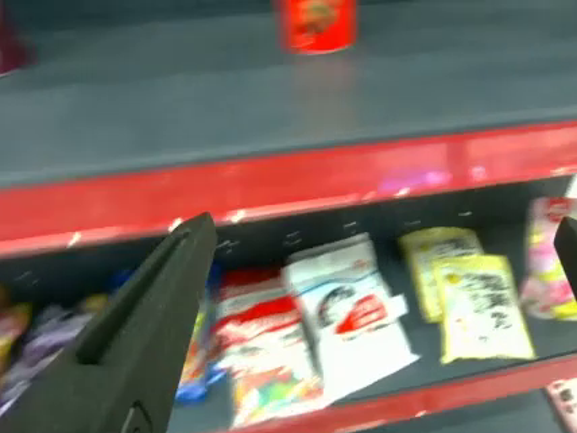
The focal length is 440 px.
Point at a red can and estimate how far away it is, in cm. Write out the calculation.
Location: (317, 22)
Edges: (282, 26), (356, 26)
Apparent span = 356 − 282 = 74 px
Physical span ≈ 7.1 cm
Depth = focal length × physical span / apparent span = 440 × 7.1 / 74 = 42.2 cm
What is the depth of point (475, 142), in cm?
31.5
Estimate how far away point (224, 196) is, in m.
0.298
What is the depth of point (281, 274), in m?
0.742
